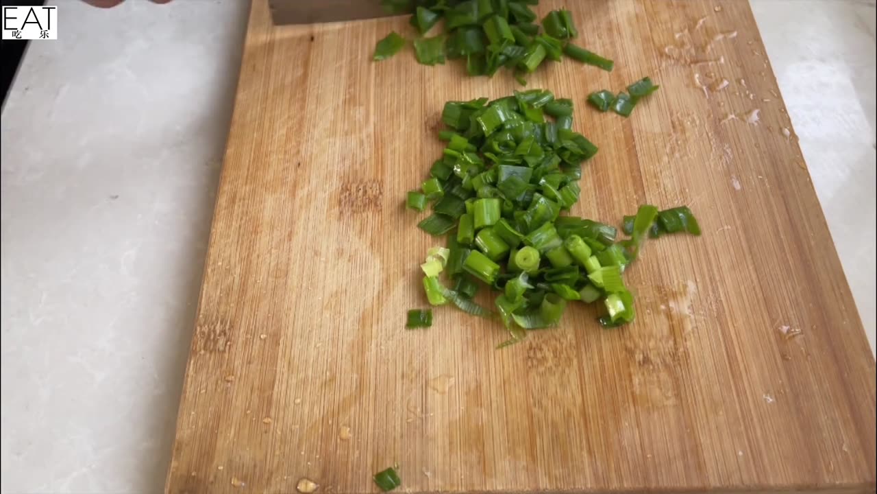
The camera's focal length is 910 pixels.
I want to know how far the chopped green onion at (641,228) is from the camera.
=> 36.2 centimetres
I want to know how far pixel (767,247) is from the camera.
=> 35.8 centimetres
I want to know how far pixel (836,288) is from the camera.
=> 34.6 centimetres
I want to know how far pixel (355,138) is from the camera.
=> 39.6 centimetres
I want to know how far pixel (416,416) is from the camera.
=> 33.7 centimetres
